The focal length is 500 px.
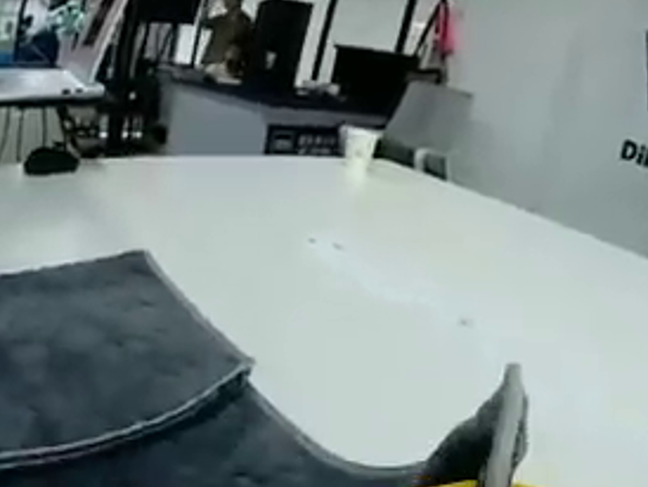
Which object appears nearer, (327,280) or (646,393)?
(646,393)

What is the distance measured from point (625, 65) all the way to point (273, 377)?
8.604 feet

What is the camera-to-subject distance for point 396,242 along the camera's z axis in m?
0.659

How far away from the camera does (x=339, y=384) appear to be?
0.343 metres

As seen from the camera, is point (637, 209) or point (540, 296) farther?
point (637, 209)

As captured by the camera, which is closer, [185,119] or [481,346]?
[481,346]

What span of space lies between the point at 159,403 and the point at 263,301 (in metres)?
0.177

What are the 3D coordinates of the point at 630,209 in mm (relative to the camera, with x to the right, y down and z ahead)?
(1571, -191, 2249)

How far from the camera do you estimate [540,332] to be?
0.458 metres

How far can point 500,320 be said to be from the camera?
475 millimetres

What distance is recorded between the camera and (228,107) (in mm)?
2651

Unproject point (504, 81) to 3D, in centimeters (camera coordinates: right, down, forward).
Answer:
(96.0, -91.2, 254.2)

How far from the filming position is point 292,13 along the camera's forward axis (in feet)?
9.371

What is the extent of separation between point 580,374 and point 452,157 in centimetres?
243.6

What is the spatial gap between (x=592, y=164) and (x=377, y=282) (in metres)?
2.339

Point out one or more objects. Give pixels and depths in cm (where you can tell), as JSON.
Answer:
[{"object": "white counter", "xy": [639, 355], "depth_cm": 42.5}, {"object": "towel", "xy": [27, 478]}]

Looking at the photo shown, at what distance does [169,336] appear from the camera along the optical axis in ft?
1.165

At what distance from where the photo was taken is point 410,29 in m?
3.763
